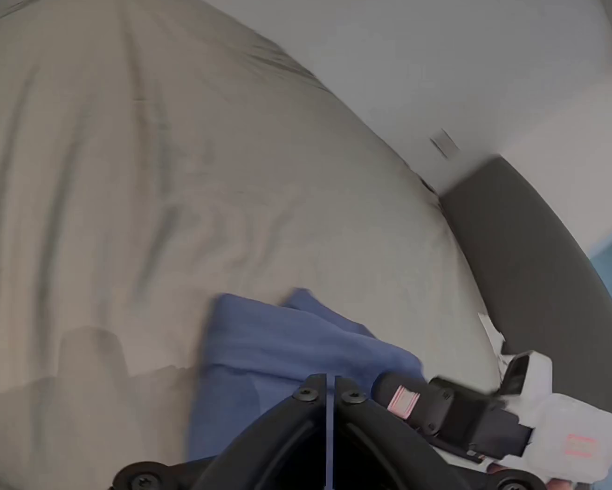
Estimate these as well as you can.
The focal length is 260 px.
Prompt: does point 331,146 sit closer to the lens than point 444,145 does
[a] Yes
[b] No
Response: a

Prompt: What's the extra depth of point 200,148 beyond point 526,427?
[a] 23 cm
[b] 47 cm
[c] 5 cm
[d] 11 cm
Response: a

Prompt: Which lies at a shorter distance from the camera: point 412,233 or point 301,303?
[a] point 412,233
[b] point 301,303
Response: b

